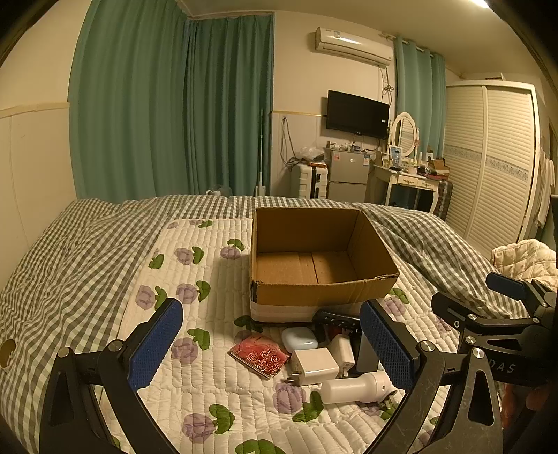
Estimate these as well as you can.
Input: Give me the depth of the floral quilt seen at column 195, row 314. I need it in centimetres. Just the number.
Output: 31.8
Input: Need depth of the red patterned card case seen at column 260, row 354 from the camera. I need it in centimetres. Just the number.
Output: 25.8
Input: How far does the camera sit from pixel column 330, row 101 in centimetres? Just the number.
Output: 181.6
Input: What distance is the pale blue case seen at column 299, row 339 from the camera at in centimetres? Just the number.
Output: 28.2
